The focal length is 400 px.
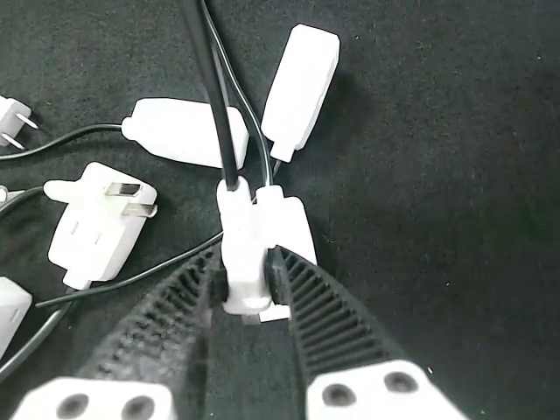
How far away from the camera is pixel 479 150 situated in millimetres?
182

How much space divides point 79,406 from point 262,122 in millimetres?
149

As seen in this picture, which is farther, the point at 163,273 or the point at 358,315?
the point at 163,273

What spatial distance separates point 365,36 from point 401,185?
7.8cm

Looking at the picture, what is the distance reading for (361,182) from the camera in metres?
0.185

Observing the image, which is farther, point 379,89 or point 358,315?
point 379,89

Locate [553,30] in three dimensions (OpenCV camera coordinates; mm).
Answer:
(132, -83, 188)

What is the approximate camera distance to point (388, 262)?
0.583 ft

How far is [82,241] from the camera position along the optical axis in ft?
0.571

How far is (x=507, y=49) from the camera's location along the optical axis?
0.189 m

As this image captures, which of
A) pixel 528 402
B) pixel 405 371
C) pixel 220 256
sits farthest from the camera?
pixel 528 402

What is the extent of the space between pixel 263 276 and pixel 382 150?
9.2 centimetres

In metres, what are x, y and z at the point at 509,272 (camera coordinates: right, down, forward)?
(0.101, 0.029, 0.171)

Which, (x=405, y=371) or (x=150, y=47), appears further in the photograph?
(x=150, y=47)

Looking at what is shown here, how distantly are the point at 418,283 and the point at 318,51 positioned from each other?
0.357 feet

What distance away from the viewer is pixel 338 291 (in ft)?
0.355

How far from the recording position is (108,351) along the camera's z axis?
0.087 metres

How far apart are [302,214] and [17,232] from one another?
0.478ft

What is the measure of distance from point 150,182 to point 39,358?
9.8cm

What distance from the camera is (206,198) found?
0.193 meters

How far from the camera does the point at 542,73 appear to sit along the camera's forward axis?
185 millimetres

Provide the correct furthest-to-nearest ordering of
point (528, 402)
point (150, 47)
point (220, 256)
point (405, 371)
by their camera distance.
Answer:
point (150, 47) → point (528, 402) → point (220, 256) → point (405, 371)

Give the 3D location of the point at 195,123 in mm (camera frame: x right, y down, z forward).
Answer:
(-34, -35, 171)
